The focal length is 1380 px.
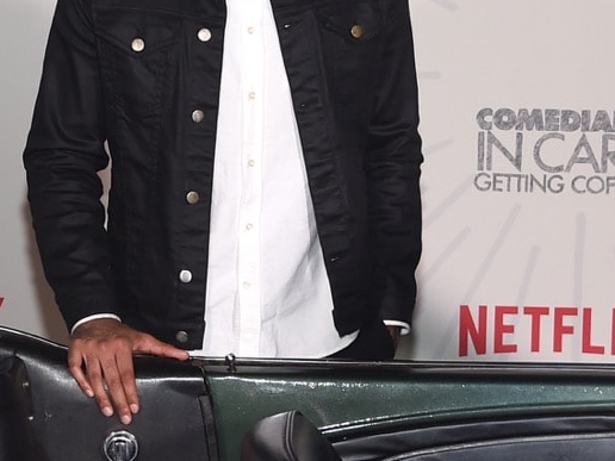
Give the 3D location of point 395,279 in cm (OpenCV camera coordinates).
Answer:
(16, 9, 260)

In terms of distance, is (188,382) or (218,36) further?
(218,36)

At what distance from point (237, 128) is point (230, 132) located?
16mm

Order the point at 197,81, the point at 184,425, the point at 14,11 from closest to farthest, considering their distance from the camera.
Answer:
the point at 184,425 < the point at 197,81 < the point at 14,11

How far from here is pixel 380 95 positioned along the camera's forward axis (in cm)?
261

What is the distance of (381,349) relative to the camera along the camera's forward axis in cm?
260

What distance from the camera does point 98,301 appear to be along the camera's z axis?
2.39 meters

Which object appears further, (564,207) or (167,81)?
(564,207)

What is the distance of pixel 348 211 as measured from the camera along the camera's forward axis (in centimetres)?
252

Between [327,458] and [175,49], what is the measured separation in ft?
3.40

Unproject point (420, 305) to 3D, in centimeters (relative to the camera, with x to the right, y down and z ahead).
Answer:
(31, 20, 382)

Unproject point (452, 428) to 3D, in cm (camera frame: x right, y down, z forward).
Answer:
(21, 29, 203)

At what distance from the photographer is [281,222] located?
2.51 metres

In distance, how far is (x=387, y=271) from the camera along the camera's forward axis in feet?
8.55

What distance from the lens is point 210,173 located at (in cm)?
248

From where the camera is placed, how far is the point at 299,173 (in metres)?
2.52

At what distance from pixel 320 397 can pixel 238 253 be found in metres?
0.53

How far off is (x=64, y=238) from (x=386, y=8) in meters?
0.75

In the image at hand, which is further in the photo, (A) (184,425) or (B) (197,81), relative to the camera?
(B) (197,81)

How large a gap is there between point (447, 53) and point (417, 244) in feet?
3.95

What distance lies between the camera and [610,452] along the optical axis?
78.8 inches

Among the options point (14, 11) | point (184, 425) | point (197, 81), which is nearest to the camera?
point (184, 425)

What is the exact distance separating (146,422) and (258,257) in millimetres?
550
